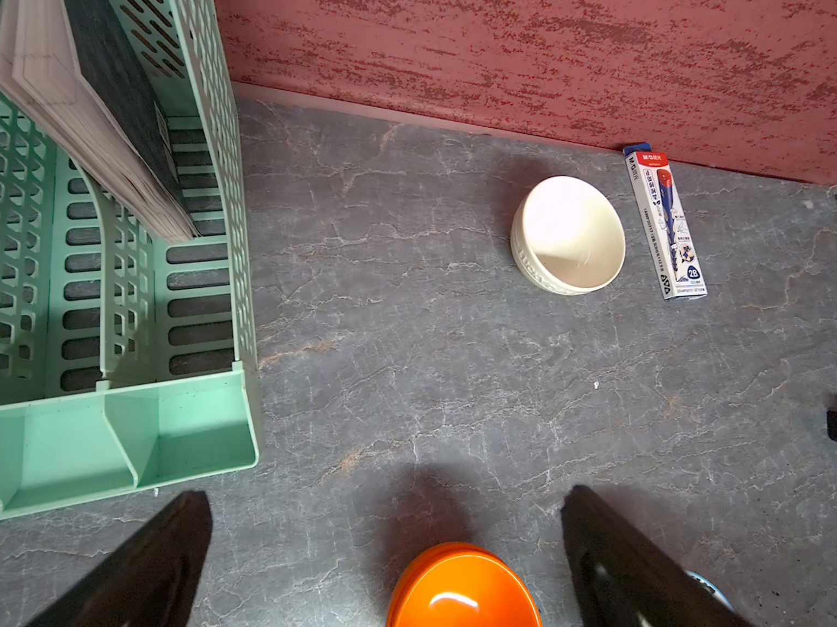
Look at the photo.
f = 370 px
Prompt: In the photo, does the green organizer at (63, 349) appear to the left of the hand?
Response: yes

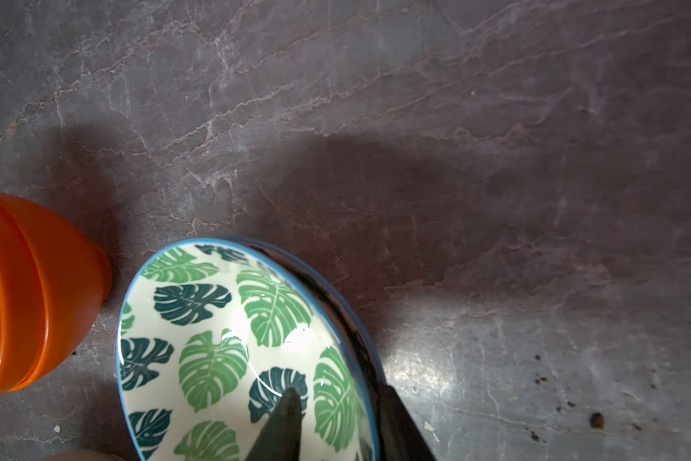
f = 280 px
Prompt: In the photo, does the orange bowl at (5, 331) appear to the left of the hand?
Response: yes

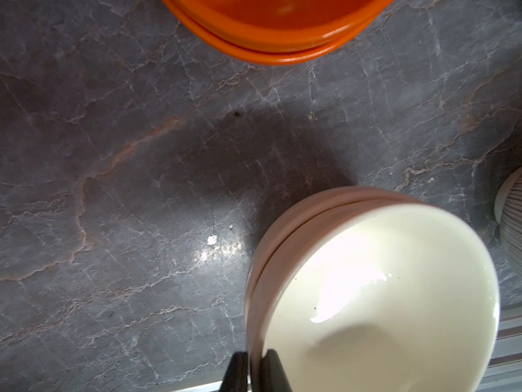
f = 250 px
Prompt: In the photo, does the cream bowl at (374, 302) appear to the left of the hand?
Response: no

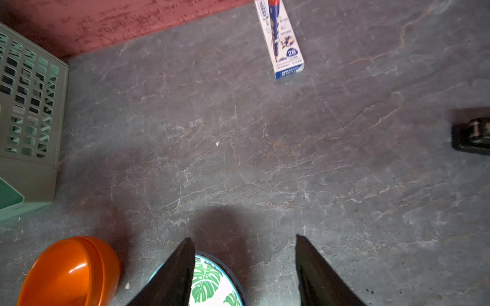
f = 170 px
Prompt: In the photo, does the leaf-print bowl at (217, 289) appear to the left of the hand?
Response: yes

